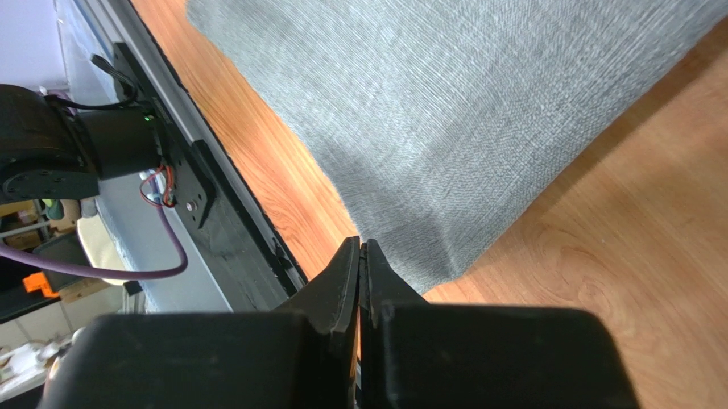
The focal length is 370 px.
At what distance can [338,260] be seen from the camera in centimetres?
11.8

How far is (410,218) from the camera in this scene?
183 millimetres

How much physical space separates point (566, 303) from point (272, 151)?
191mm

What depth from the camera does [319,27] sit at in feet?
0.60

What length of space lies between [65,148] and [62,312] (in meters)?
4.25

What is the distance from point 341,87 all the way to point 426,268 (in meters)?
0.10

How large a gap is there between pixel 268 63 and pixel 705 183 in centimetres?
20.8

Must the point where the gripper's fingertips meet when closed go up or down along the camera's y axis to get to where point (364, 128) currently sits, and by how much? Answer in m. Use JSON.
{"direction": "up", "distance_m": 0.055}

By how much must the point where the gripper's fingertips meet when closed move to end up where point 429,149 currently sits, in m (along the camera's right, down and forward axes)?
(0.032, -0.041, 0.013)

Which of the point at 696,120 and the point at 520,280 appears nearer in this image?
the point at 696,120

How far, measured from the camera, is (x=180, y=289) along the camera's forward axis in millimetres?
504

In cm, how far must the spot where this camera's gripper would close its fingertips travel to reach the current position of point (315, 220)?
9.6

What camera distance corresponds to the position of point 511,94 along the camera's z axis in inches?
5.05

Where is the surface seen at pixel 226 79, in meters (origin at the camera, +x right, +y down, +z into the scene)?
(-0.095, -0.089, 0.260)

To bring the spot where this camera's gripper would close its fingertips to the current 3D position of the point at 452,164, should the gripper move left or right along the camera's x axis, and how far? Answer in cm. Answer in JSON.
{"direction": "right", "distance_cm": 4.0}

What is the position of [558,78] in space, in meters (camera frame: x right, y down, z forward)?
(0.063, -0.040, 0.115)

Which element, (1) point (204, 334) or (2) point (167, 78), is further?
(2) point (167, 78)

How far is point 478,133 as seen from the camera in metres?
0.14

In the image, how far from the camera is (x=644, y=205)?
0.11 meters

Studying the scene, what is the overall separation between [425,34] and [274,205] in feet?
0.55

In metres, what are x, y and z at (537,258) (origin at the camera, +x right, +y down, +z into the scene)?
(0.070, 0.022, 0.143)

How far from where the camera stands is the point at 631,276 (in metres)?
0.12

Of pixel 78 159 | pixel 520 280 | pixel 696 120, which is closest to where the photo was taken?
pixel 696 120

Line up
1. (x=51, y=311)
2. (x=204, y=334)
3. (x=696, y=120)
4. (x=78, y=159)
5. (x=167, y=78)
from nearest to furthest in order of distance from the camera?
(x=204, y=334), (x=696, y=120), (x=78, y=159), (x=167, y=78), (x=51, y=311)

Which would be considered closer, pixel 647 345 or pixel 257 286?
pixel 647 345

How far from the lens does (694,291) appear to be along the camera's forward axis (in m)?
0.11

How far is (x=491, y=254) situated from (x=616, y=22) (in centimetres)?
9.3
